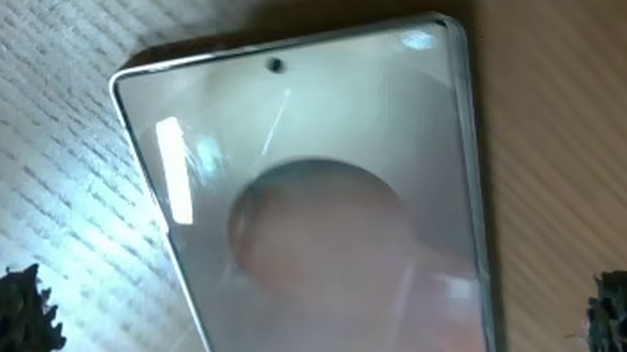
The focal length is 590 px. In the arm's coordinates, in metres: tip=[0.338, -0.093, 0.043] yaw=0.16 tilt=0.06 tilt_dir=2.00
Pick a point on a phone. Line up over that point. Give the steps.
Phone: pixel (304, 139)
Spot straight below the gripper: (306, 170)
Gap right in the image ~ 0.000 m
Gap up in the image ~ 0.009 m
Image right, in the arm's axes = (cos(yaw), sin(yaw)) = (cos(0.16), sin(0.16)) = (0.987, 0.159)
Image up, in the arm's axes = (-sin(yaw), cos(yaw)) = (-0.159, 0.987)
Move = gap right * image right + gap up * image up = 0.000 * (0.987, 0.159) + 0.009 * (-0.159, 0.987) = (-0.001, 0.009) m
New position = tip + move = (0.338, -0.093) + (-0.001, 0.009) = (0.337, -0.084) m
Length of the move = sqrt((-0.001)**2 + 0.009**2) = 0.009 m
Already lined up (within 0.02 m)? 0.009 < 0.02, so yes
